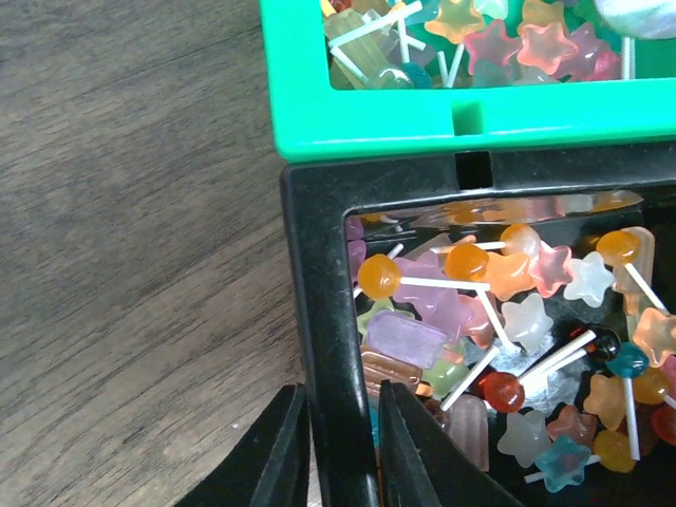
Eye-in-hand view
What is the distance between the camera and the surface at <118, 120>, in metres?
Estimated at 0.138 metres.
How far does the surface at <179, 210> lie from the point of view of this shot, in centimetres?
14.1 centimetres, roughly.
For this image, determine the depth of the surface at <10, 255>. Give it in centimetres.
Close to 13.0 centimetres.
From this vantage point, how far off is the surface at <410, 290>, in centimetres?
The surface at <410, 290> sits about 14.1 centimetres away.
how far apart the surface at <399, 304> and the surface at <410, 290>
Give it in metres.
That's roughly 0.006 metres.
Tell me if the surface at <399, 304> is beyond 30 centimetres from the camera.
No.
